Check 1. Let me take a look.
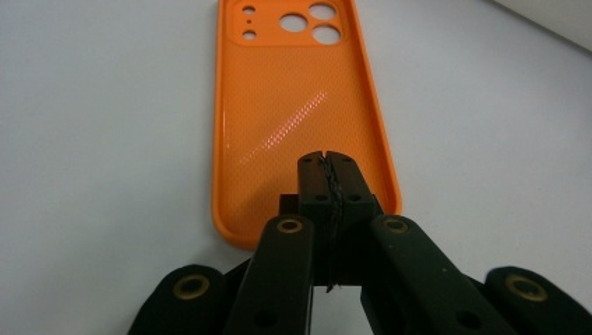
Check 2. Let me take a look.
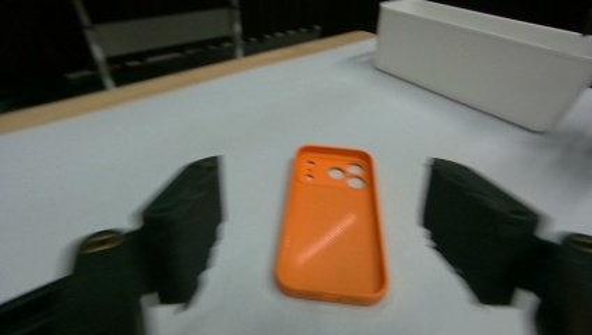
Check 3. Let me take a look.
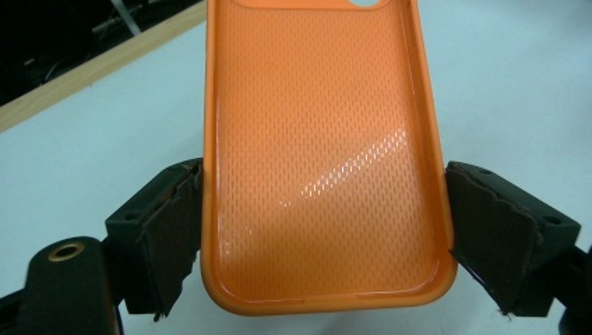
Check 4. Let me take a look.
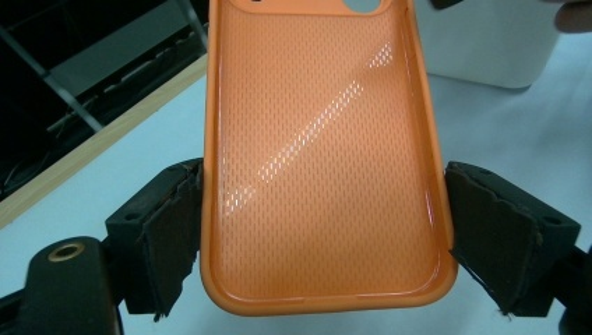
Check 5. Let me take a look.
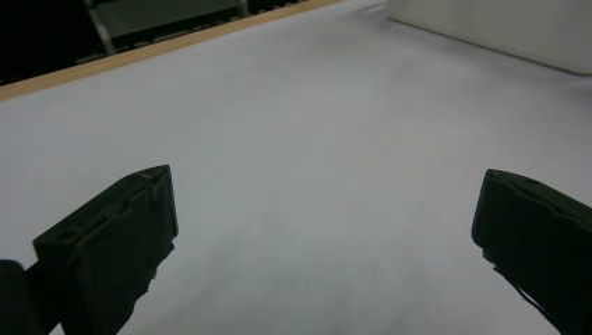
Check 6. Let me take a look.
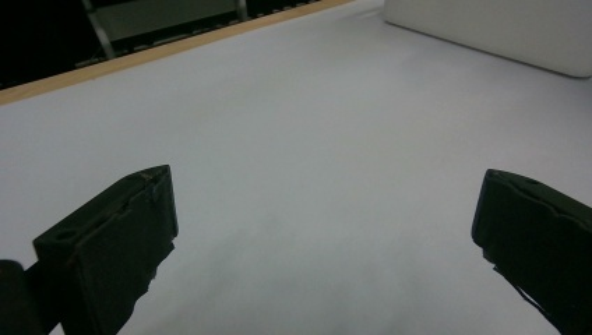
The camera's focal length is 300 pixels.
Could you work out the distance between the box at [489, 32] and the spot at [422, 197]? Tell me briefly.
That's roughly 26.4 cm.
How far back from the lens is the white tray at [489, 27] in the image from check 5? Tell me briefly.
It's about 34.5 cm away.
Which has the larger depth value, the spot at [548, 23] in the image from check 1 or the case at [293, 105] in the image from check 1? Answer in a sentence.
The spot at [548, 23] in the image from check 1 is farther.
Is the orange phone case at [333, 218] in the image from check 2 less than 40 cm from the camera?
Yep.
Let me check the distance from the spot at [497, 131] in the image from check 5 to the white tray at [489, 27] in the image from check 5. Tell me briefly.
Just about 17.2 cm.
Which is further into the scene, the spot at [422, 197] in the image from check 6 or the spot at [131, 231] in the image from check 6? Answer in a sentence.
The spot at [422, 197] in the image from check 6, it's more distant.
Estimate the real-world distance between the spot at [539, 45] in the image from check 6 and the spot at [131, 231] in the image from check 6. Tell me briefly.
Best guess: 41.1 cm.
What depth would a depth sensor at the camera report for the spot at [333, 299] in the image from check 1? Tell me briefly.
Somewhere near 11.3 cm.
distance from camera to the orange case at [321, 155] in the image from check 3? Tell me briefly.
Depth: 9.4 cm.
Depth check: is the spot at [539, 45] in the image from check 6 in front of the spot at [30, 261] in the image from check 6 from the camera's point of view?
Nope.
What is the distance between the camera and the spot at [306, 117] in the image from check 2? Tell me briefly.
37.4 cm.
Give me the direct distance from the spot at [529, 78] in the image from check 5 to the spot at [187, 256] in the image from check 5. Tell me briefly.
Close to 36.0 cm.
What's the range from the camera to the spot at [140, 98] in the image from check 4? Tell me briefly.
Looks like 180.3 cm.
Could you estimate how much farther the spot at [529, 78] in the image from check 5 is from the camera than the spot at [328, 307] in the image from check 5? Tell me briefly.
Close to 15.7 cm.
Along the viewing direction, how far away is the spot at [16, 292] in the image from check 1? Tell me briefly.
10.7 cm from the camera.
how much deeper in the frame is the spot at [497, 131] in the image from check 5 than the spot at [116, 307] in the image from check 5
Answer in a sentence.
The spot at [497, 131] in the image from check 5 is 18.5 cm farther back.
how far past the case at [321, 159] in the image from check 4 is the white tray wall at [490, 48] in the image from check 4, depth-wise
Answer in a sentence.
The white tray wall at [490, 48] in the image from check 4 sits 15.2 cm further back.
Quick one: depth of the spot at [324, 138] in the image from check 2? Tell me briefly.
34.0 cm.
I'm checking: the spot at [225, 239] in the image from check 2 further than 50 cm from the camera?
Nope.
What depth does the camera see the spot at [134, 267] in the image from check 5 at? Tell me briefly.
Maybe 6.9 cm.
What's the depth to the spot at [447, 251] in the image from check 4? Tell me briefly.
It's 8.6 cm away.
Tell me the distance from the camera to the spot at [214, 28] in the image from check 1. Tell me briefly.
Roughly 17.1 cm from the viewpoint.
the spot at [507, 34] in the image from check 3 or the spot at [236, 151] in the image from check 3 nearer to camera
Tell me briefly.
The spot at [236, 151] in the image from check 3.
